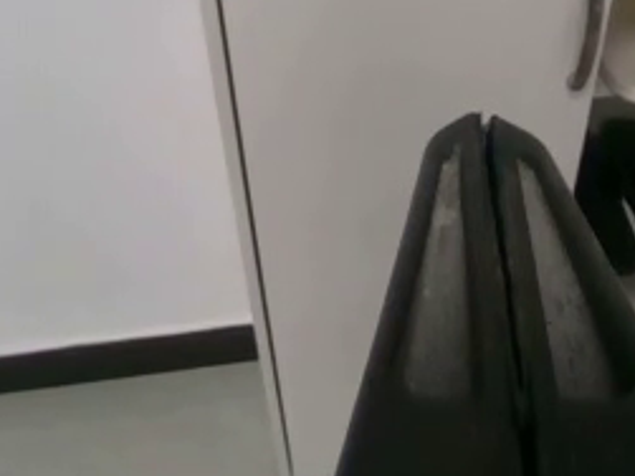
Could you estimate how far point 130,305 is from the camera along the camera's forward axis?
1.02 metres

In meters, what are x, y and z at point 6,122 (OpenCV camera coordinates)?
(-0.291, -0.111, 0.820)

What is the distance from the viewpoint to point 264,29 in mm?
456

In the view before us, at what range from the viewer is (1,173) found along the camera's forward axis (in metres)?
0.86

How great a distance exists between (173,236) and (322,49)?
0.52 m

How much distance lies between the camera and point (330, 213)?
0.57 m

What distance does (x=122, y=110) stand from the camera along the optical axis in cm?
82.3

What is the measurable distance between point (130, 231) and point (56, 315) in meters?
0.16

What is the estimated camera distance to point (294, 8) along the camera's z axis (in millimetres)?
452

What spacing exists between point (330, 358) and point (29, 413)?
0.53m

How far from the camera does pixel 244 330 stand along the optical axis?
105.9cm

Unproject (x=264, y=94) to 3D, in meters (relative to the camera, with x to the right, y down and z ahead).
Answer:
(-0.030, -0.084, 0.488)

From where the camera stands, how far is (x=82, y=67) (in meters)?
0.78

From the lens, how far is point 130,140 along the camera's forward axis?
85.0cm

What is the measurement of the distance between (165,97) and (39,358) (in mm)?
407

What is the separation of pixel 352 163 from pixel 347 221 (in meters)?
0.05

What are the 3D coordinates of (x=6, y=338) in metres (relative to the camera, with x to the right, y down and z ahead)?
(-0.361, 0.115, 1.038)
